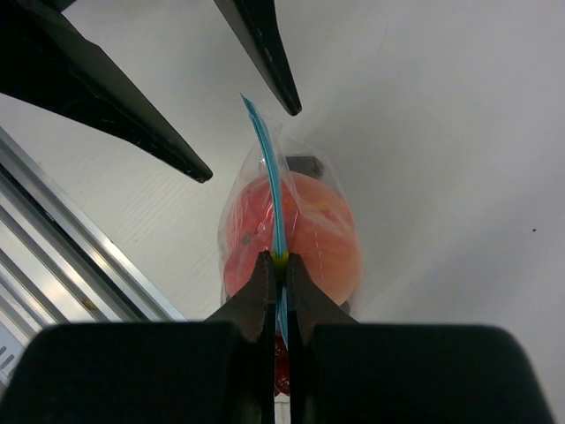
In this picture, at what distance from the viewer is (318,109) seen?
0.309 metres

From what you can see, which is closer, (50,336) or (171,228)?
(50,336)

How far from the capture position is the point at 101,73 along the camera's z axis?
4.14 inches

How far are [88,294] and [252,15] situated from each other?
0.314 meters

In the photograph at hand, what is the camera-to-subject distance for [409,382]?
0.101ft

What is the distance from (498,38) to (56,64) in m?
0.344

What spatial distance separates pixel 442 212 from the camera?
30.5 cm

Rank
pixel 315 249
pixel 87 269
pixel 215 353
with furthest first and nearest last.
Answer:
pixel 87 269, pixel 315 249, pixel 215 353

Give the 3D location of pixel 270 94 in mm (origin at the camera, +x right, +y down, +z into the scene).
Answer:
(-14, -109, 311)

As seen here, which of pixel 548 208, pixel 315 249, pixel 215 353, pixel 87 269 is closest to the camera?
pixel 215 353

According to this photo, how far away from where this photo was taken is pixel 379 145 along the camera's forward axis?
0.306m

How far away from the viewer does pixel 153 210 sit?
0.319m

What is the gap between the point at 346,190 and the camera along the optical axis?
309 mm

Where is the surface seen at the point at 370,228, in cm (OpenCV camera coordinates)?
(7.5, 1.1, 30.8)

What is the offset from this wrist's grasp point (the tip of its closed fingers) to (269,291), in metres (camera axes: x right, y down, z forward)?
(-0.003, 0.003, -0.049)

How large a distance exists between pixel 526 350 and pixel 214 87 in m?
0.366

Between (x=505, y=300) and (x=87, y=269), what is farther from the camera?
(x=87, y=269)

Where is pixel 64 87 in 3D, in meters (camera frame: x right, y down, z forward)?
(-0.059, -0.034, 0.091)

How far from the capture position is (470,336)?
33 mm

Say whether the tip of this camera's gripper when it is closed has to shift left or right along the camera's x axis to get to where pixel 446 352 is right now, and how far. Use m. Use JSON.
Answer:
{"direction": "right", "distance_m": 0.017}

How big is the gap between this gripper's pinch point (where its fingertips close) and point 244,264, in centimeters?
3.2

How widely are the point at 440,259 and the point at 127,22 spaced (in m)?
0.358

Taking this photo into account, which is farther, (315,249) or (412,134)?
(412,134)

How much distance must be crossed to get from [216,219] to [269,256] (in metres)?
0.186

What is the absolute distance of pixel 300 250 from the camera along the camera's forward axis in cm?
15.8

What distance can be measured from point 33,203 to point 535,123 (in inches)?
18.35

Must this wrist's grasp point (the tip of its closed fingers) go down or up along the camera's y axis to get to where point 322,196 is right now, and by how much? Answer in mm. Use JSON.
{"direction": "up", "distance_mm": 29}
